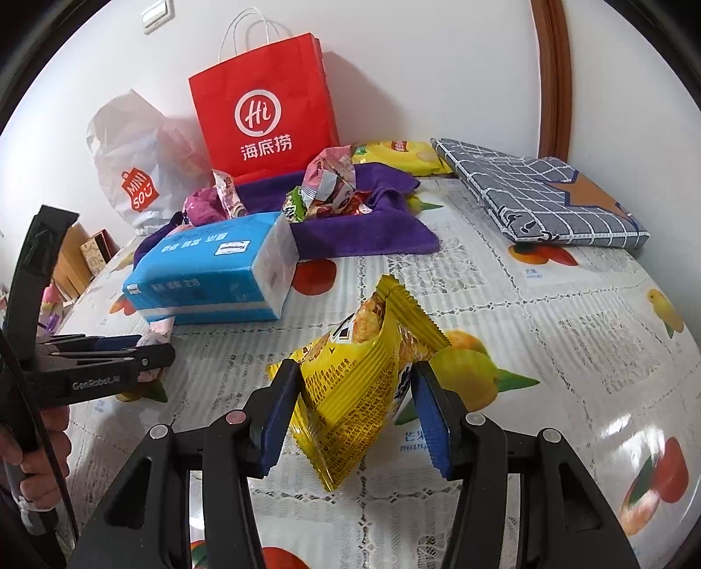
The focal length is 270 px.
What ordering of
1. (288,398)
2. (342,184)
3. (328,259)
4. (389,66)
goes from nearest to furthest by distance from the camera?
(288,398), (342,184), (328,259), (389,66)

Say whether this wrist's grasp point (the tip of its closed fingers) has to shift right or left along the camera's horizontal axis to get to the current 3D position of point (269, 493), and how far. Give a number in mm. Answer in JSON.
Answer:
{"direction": "left", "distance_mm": 44}

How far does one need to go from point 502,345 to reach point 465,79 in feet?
1.689

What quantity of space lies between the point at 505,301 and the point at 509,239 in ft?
0.304

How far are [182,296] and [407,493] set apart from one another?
0.204 metres

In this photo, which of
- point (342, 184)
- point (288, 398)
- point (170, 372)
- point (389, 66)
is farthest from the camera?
point (389, 66)

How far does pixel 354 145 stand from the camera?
0.435 meters

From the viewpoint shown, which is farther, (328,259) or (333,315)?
(328,259)

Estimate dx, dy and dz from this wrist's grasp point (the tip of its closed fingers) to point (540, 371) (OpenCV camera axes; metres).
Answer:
(0.112, 0.009, 0.004)

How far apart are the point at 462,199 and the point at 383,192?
0.132 meters

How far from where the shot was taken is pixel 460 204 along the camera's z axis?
12.24 inches

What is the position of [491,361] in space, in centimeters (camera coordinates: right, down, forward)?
(8.3, 3.9, 14.9)

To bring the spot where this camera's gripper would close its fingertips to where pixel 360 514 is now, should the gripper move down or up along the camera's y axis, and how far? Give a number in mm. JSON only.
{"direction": "down", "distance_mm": 62}

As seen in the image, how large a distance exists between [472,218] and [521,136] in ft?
1.246

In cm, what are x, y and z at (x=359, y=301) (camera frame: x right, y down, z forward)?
(0.3, 0.3, 20.6)

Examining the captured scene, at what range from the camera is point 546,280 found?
0.621ft

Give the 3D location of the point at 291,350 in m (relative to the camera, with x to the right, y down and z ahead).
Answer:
(-0.044, 0.036, 0.178)

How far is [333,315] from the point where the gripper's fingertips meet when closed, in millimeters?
75

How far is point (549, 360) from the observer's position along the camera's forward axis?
0.137 m

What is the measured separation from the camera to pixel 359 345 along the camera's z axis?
8.7 cm

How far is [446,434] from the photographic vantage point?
6.9 cm

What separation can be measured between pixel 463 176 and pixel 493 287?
193 millimetres

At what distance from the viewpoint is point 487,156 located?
42.1cm

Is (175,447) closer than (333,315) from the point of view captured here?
Yes

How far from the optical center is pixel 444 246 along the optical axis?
24.6 cm

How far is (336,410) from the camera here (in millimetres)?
90

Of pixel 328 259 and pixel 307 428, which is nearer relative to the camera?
pixel 307 428
